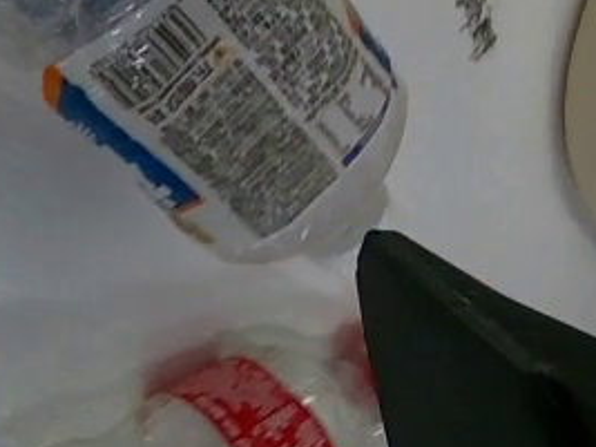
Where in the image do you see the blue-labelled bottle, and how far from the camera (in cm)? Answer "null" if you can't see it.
x=175, y=25, 16cm
